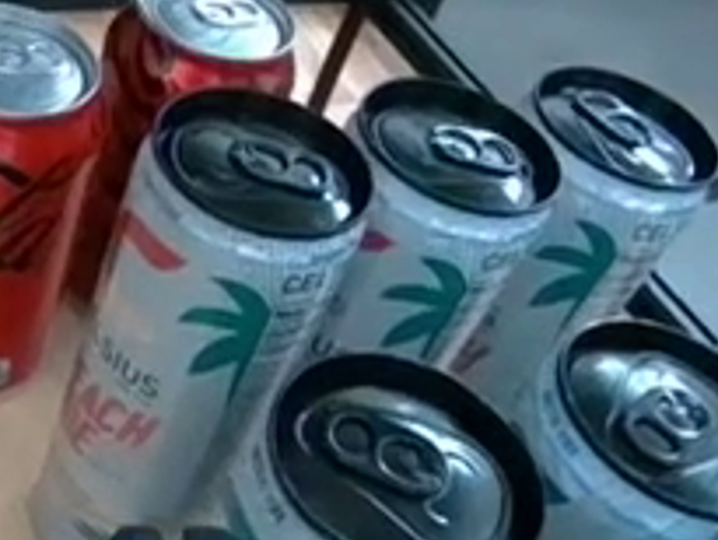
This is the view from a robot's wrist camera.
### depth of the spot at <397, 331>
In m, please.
0.312 m

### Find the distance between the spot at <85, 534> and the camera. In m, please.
0.328 m

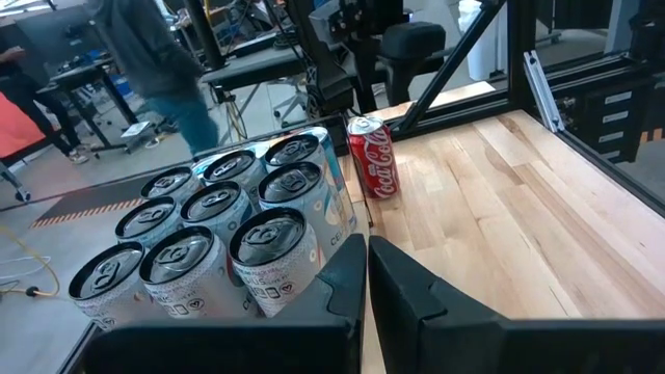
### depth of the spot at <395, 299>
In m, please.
0.073 m

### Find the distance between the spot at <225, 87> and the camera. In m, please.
1.105 m

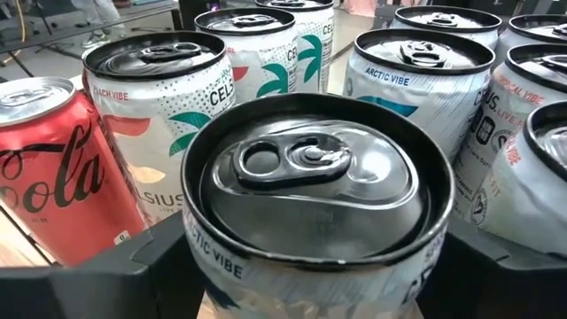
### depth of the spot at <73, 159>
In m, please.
0.156 m

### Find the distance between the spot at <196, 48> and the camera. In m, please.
0.123 m

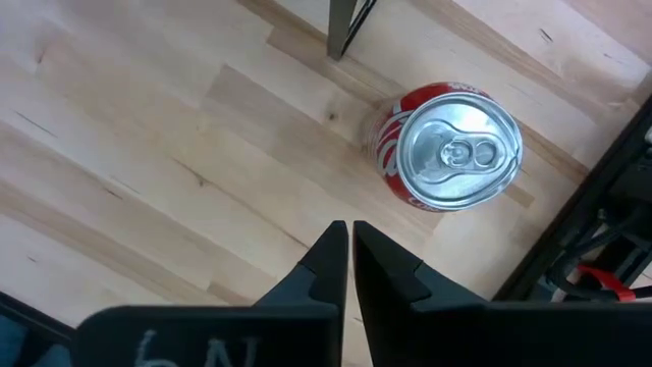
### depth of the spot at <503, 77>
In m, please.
0.259 m

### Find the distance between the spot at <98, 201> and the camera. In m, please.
0.279 m

